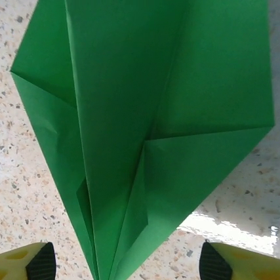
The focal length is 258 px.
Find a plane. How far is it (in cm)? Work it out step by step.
Location: (136, 125)
Opposite edges: (43, 151), (261, 139)
Apparent size = √((261 − 43)² + (151 − 139)²) = 218 px
Actual size ≈ 8.6 cm
Depth = focal length × actual size / apparent size = 258 × 8.6 / 218 = 10.2 cm
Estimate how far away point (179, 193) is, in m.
0.11
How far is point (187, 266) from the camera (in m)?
0.13
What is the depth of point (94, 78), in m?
0.08
